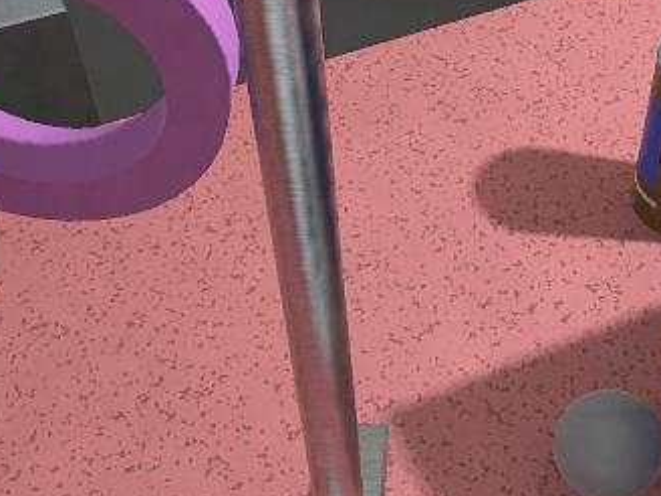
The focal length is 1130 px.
The distance from the camera to the ball at column 609, row 446 comes out to 524 millimetres.
The distance from the camera to pixel column 599, row 281 comes out to 654 millimetres.
The distance from the camera to pixel column 625, row 474 comes out to 525 millimetres.
The distance from the camera to pixel column 343, row 408 comes out to 420 millimetres.
The distance from the camera to pixel column 254, row 216 comes out to 707 millimetres.
The distance from the camera to pixel column 198, row 101 comes out to 323 millimetres.
distance from pixel column 557, row 404 to the ball at column 609, row 446 is roughly 78 millimetres
